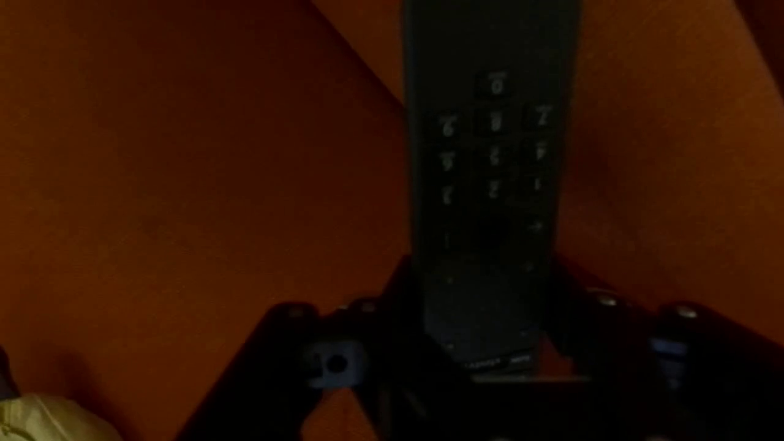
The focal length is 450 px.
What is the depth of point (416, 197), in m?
0.12
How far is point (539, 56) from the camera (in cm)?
11.1
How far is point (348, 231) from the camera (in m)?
0.35
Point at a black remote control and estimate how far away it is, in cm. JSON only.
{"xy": [491, 48], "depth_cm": 10.9}
